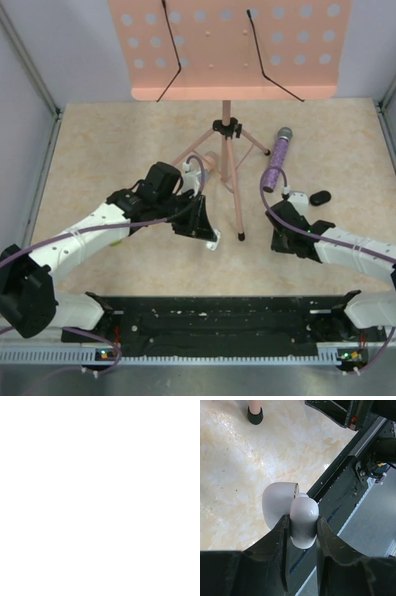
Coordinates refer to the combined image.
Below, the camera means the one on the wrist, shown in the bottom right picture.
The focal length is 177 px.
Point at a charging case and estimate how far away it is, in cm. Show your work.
Position in the image: (278, 502)
Edges: (263, 513), (297, 483)
Apparent size = sqrt((297 - 263)^2 + (513 - 483)^2) = 45 px
True size: about 3.9 cm
Depth = focal length * true size / apparent size = 177 * 3.9 / 45 = 15.3 cm
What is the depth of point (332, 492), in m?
0.388
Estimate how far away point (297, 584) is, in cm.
37.6
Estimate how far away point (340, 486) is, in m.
0.403
